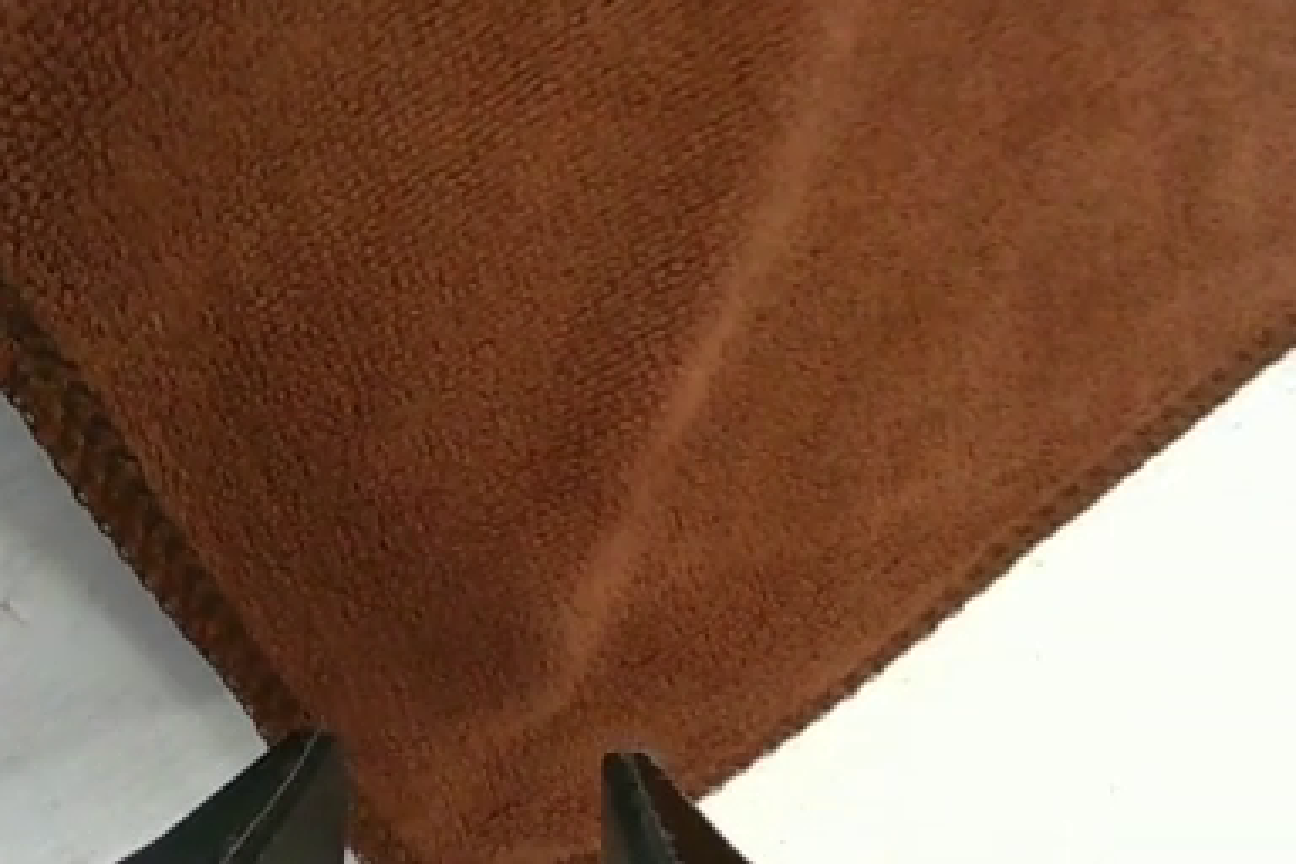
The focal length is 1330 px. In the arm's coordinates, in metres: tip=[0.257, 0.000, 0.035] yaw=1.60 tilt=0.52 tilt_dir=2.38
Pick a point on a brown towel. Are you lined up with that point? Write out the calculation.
Brown towel: pixel (561, 254)
Spot straight below the gripper: (413, 684)
Error right in the image ~ 0.019 m
Error up in the image ~ 0.051 m
Image right, in the arm's axes = (cos(yaw), sin(yaw)) = (cos(1.60), sin(1.60)) = (-0.029, 1.000)
Image up, in the arm's axes = (-sin(yaw), cos(yaw)) = (-1.000, -0.029)
Move = error right * image right + error up * image up = 0.019 * (-0.029, 1.000) + 0.051 * (-1.000, -0.029) = (-0.052, 0.018) m
Target = tip + move = (0.257, 0.000) + (-0.052, 0.018) = (0.205, 0.018) m
Distance to move = sqrt((-0.052)**2 + 0.018**2) = 0.055 m
Lined up (within 0.02 m)? 0.055 >= 0.02, so no
